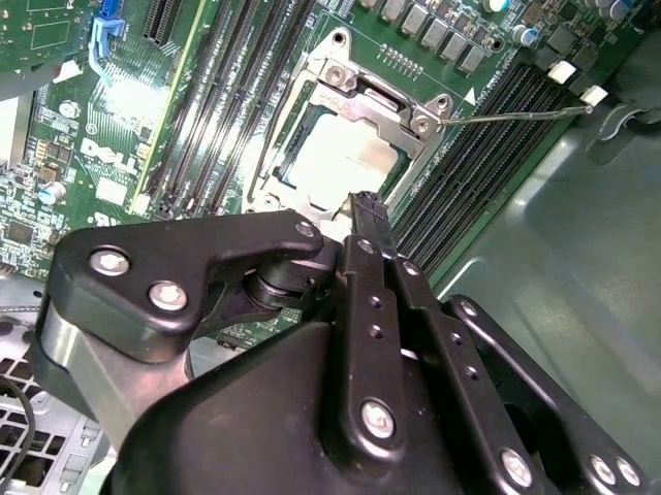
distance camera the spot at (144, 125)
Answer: 0.188 meters
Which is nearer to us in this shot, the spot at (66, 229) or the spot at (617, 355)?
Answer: The spot at (617, 355)
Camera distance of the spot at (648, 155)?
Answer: 0.164 meters
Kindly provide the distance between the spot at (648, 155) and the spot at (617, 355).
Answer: 0.083 meters
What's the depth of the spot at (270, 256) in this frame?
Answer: 0.102 meters
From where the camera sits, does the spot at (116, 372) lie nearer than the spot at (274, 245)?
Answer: Yes
